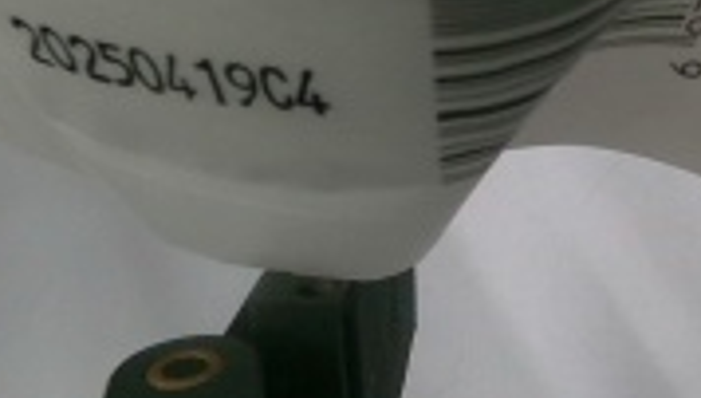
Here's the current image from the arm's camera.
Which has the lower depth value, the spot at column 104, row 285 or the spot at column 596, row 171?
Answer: The spot at column 596, row 171, by the look of it.
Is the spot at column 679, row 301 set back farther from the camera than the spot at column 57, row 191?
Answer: no
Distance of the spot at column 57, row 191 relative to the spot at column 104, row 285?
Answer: Roughly 1.4 in.
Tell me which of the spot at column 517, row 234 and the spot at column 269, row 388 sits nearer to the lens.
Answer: The spot at column 269, row 388 is nearer.
